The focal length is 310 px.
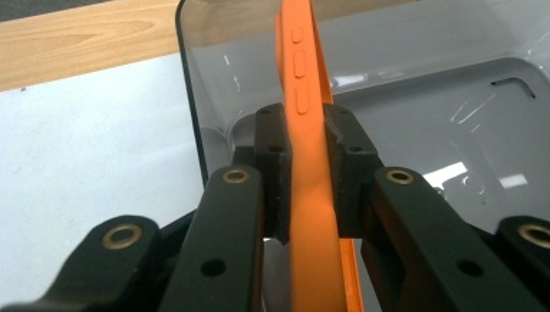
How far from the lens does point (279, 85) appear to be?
0.214 m

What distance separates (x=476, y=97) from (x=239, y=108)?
0.522 ft

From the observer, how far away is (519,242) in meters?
0.059

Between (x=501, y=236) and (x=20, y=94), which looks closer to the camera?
(x=501, y=236)

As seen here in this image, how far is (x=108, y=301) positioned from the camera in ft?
0.158

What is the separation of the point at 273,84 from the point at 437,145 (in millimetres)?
113

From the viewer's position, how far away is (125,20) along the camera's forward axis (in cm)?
27.2

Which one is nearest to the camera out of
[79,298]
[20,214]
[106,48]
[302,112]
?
[79,298]

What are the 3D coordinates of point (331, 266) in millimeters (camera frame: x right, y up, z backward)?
(14, -28, -78)

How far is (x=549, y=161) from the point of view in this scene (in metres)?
0.186

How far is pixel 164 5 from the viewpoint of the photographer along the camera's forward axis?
0.279m

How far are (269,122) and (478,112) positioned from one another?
17.0 centimetres

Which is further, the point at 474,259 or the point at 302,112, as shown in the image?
the point at 302,112

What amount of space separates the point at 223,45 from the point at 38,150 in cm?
14.1

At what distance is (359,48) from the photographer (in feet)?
0.739

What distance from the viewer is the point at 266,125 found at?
9.9 cm

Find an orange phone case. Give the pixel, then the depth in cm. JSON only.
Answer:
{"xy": [306, 202], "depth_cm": 8.7}

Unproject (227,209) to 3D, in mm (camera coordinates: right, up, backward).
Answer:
(-10, -11, -67)

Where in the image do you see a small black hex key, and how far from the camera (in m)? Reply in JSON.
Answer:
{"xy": [519, 79], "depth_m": 0.212}
